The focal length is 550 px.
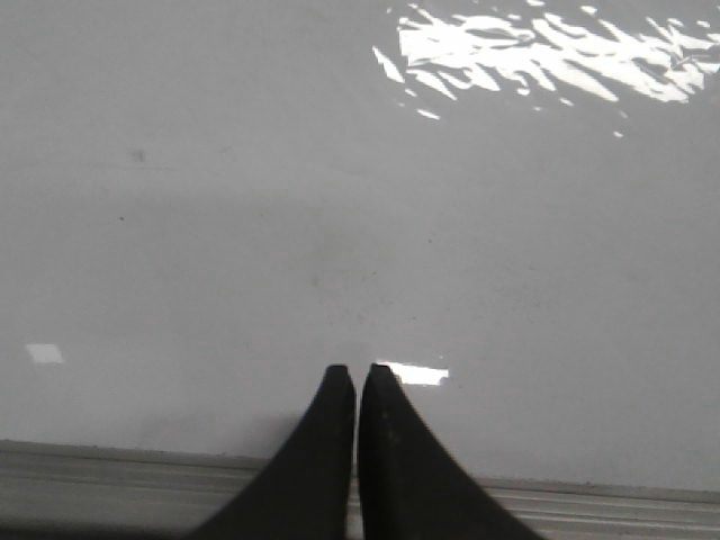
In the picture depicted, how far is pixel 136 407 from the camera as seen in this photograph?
0.492ft

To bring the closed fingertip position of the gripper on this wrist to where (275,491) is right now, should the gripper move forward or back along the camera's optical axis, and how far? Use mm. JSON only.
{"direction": "back", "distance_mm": 46}

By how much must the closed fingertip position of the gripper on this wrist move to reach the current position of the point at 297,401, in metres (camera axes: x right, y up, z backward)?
(-0.017, -0.009, -0.037)

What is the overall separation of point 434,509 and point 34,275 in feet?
0.444

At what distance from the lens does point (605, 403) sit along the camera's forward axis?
0.156m

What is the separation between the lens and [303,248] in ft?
0.528

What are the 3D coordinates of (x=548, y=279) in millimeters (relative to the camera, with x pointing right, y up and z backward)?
(55, -9, -162)

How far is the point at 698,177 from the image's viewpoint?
0.546ft

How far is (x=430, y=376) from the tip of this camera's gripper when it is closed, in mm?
44

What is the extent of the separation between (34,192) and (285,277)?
0.245 ft

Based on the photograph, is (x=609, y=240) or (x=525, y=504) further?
(x=609, y=240)

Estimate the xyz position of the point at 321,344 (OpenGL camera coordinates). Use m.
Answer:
(-0.011, -0.027, -0.157)

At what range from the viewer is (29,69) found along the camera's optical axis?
163 millimetres

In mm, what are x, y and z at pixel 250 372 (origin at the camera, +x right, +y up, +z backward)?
(-31, -35, -154)

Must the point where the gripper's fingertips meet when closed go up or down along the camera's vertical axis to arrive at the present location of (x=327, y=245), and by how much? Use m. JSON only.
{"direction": "up", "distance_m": 0.034}

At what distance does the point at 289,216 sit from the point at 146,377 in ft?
0.194

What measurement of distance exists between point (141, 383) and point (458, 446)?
0.088m

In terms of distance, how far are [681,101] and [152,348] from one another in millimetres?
171

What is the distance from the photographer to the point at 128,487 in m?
0.132

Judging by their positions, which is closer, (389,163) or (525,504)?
(525,504)

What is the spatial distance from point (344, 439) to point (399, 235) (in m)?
0.086

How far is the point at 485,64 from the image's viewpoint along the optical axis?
6.63 inches

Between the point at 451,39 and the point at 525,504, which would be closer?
the point at 525,504

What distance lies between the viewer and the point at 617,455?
0.499ft

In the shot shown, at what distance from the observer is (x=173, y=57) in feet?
0.540
